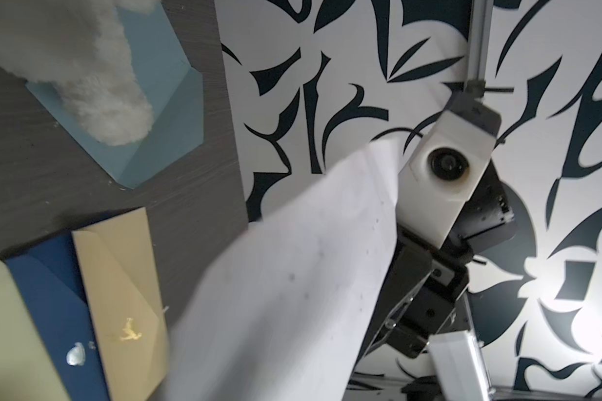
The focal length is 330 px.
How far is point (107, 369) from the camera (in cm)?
34.9
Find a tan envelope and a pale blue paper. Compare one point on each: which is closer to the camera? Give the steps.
Tan envelope: pixel (112, 244), depth ≈ 35.6 cm
Pale blue paper: pixel (171, 81), depth ≈ 45.0 cm
Compare the depths: 35.6 < 45.0
Answer: tan envelope
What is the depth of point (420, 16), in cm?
56.6
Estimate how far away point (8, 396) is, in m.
0.269
